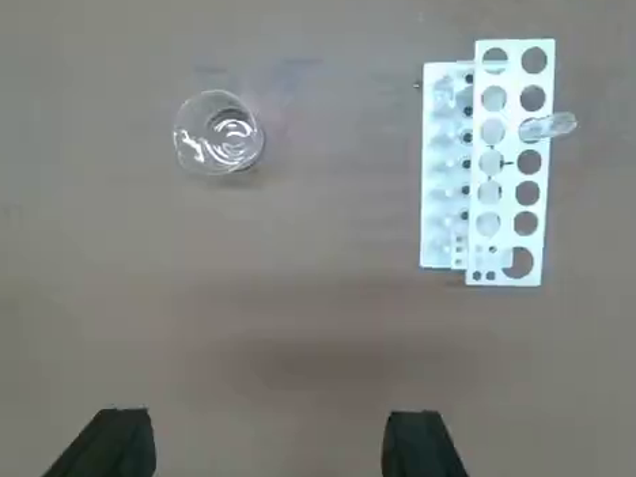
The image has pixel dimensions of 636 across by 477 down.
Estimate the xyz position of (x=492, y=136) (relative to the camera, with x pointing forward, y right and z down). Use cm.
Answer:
(47.6, 15.6, -9.1)

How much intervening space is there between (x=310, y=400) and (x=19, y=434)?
1.177ft

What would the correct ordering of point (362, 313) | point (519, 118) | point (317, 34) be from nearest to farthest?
point (519, 118)
point (317, 34)
point (362, 313)

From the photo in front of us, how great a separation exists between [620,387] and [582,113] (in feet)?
1.035

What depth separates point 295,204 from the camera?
582mm

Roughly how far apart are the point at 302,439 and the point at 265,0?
49.4 centimetres

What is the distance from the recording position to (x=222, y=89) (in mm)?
569

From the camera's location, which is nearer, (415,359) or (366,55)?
(366,55)

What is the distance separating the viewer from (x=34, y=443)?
62.2 cm

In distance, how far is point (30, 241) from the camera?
59.0 cm

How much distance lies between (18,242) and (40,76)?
187 mm

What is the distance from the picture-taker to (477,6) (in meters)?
0.555

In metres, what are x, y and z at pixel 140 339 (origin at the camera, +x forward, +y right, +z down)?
(0.603, -0.207, 0.118)

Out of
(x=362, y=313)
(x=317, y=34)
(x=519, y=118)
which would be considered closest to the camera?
(x=519, y=118)

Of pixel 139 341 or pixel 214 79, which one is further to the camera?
pixel 139 341

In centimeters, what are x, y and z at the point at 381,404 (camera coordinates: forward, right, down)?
(61.1, 7.4, 19.5)

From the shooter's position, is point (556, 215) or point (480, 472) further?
point (480, 472)

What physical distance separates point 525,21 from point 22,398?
711 millimetres

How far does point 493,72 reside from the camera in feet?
1.539

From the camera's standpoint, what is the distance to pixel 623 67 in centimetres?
56.1

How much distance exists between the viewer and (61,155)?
1.896 feet

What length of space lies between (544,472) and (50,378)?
23.59 inches

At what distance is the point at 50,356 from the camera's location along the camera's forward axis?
0.607m
